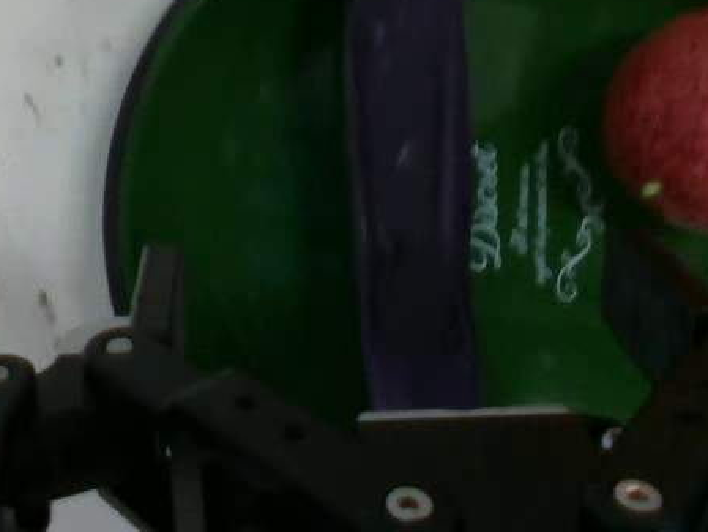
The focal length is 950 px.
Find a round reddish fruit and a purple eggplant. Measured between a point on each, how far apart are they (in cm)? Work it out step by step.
Round reddish fruit: pixel (677, 114), depth ≈ 25.5 cm
Purple eggplant: pixel (413, 169), depth ≈ 25.9 cm
Difference in the image plane ≈ 7.0 cm
Depth difference = 25.9 − 25.5 = 0.4 cm
Total distance = √(difference in the image plane² + depth difference²) = √(7.0² + 0.4²) = 7.0 cm
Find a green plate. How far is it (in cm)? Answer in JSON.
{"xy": [251, 139], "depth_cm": 28.8}
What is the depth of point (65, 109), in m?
0.295
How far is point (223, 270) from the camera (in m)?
0.280
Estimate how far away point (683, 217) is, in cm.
26.1
